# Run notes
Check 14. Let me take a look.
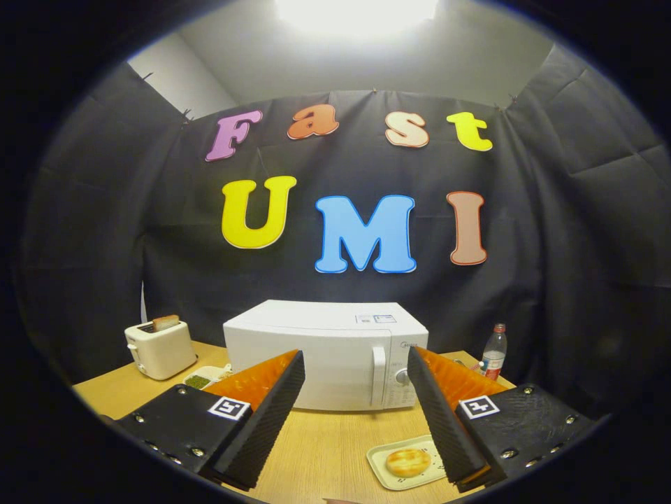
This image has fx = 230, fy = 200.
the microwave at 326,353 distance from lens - 380 millimetres
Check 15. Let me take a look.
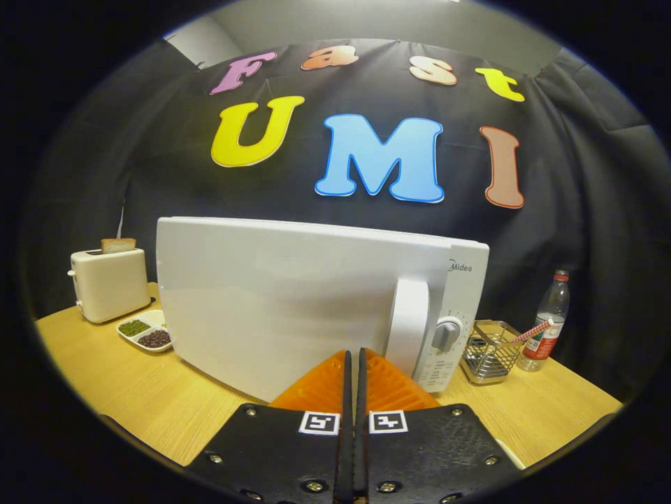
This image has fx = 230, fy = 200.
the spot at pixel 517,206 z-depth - 489 millimetres
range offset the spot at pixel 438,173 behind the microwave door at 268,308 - 359 millimetres
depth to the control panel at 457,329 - 199 millimetres
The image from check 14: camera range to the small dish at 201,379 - 456 millimetres
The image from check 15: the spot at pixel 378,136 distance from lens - 546 millimetres
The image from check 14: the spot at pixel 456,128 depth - 781 millimetres
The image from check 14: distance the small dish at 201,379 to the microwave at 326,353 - 411 millimetres
